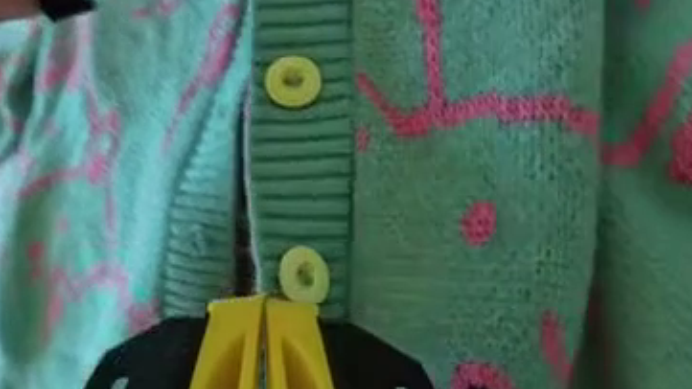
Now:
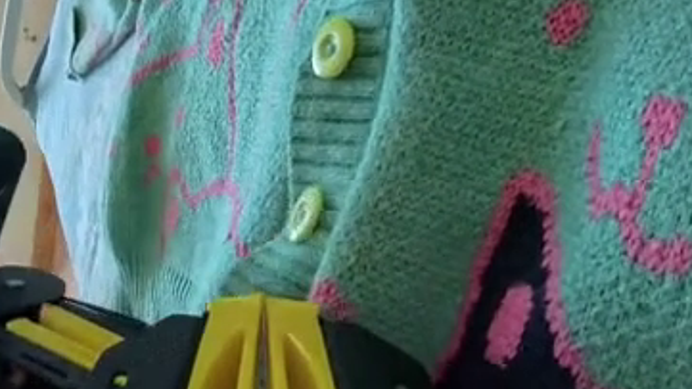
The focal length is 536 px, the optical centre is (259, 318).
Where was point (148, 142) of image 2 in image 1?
[32, 247]
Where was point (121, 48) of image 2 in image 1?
out of view
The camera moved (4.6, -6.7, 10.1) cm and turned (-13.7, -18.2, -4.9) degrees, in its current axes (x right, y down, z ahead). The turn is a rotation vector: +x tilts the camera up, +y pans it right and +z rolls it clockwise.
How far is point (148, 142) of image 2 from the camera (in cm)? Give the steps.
Match in image 1: (32, 247)
Lens distortion: too large to triangulate
Estimated depth ≈ 46.2 cm
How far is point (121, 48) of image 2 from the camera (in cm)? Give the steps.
Match in image 1: out of view, so can't triangulate
Estimated depth ≈ 63.3 cm
